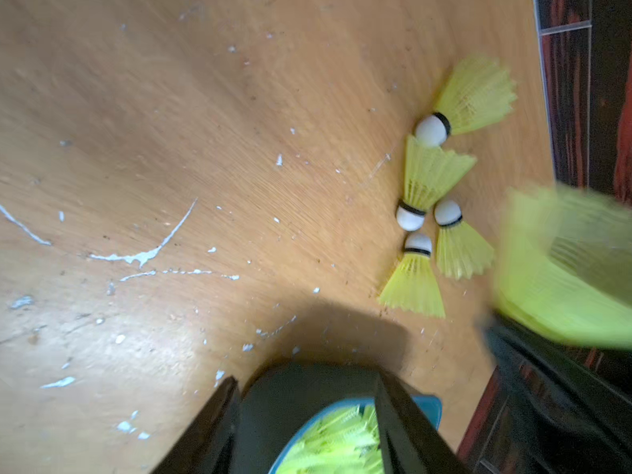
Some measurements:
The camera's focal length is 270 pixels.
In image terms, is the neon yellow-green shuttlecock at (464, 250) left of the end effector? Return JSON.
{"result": false}
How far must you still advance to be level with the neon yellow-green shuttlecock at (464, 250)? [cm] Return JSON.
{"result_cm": 20.3}
